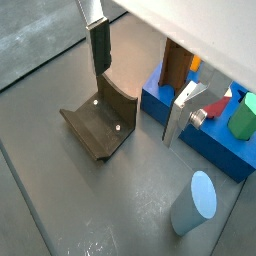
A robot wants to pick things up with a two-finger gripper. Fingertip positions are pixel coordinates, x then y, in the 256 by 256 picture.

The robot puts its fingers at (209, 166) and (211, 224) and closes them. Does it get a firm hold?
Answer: No

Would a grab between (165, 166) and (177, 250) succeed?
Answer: No

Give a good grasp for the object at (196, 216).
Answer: [[177, 167], [214, 245]]

